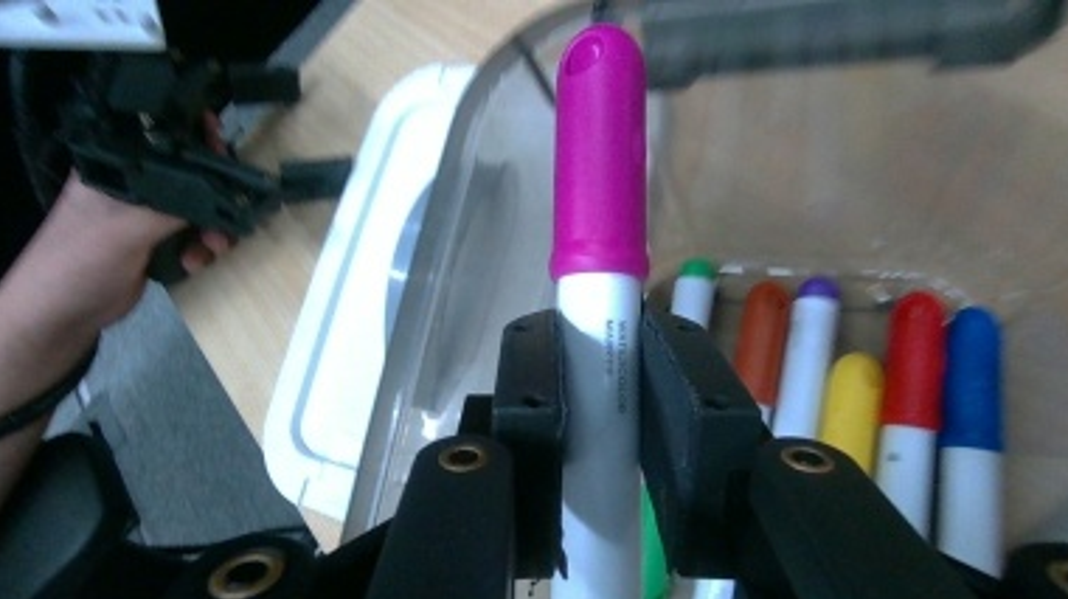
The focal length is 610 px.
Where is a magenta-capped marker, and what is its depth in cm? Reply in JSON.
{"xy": [600, 246], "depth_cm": 10.2}
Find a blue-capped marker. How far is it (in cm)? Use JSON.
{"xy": [971, 406], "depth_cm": 19.0}
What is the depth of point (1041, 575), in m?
0.057
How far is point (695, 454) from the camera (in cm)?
7.6
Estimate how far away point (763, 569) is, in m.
0.070
